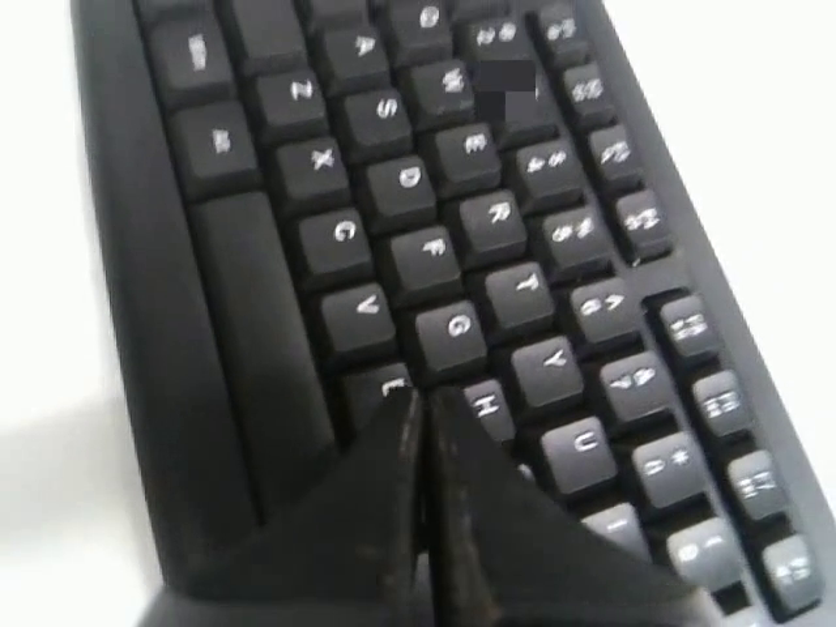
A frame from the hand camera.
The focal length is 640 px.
Prompt: sideways and vertical correction to aim the gripper at the keyboard located at 408,176?
a: left 0.3 cm and up 4.4 cm
b: left 0.3 cm and down 4.4 cm
Response: a

Prompt: How much more must the gripper move forward for its fingers to be level with the keyboard located at 408,176?
a: 18.3 cm
b: 5.4 cm
c: 8.1 cm
d: 12.1 cm
Response: b

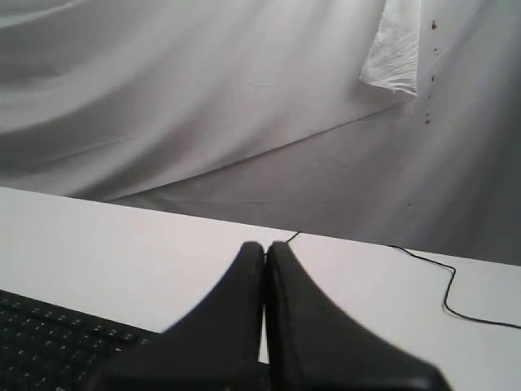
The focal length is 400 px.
Prompt: sideways and vertical correction to aim the gripper at the keyboard located at 57,342?
a: left 20.2 cm and down 22.1 cm
b: right 20.2 cm and up 22.1 cm
c: right 20.2 cm and down 22.1 cm
d: left 20.2 cm and up 22.1 cm
Response: a

Prompt: How much more must the gripper move forward for its fingers to be level with the keyboard located at 57,342?
a: 45.1 cm
b: 22.4 cm
Response: b

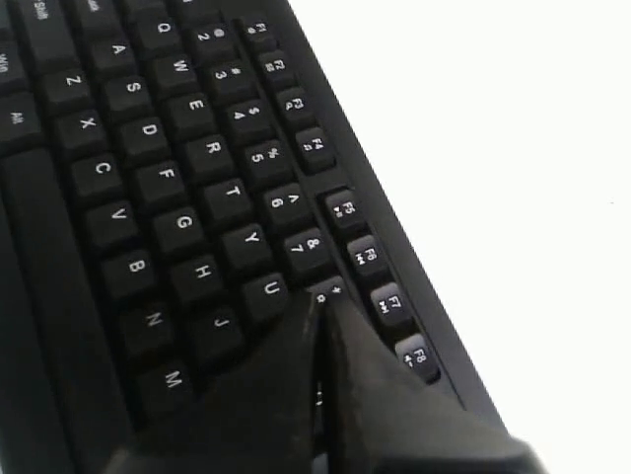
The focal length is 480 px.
Prompt: sideways and vertical correction to aim the gripper at the keyboard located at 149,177?
a: right 5.8 cm and up 2.7 cm
b: left 5.8 cm and down 2.7 cm
c: left 5.8 cm and up 2.7 cm
d: right 5.8 cm and down 2.7 cm
Response: c

Prompt: How much more must the gripper move forward for its fingers to be level with the keyboard?
a: 10.6 cm
b: 6.4 cm
Response: b

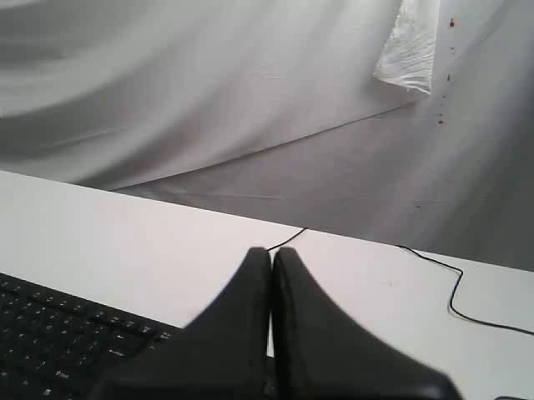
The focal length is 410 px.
Prompt: sideways and vertical correction to aim the gripper at the keyboard located at 58,337?
a: right 19.7 cm and up 20.4 cm
b: left 19.7 cm and up 20.4 cm
c: right 19.7 cm and down 20.4 cm
d: left 19.7 cm and down 20.4 cm
Response: d

Prompt: How much more must the gripper move forward for its fingers to be level with the keyboard located at 58,337?
a: 36.9 cm
b: 22.2 cm
Response: b

